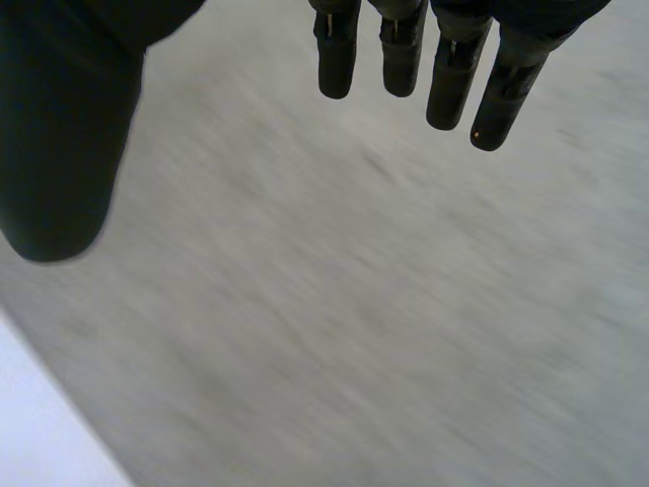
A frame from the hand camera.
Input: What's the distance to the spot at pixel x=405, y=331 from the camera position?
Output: 23.1 inches
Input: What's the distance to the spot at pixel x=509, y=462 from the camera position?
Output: 22.0 inches
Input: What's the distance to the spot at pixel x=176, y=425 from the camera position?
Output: 22.1 inches
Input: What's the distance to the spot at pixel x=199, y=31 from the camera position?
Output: 26.1 inches
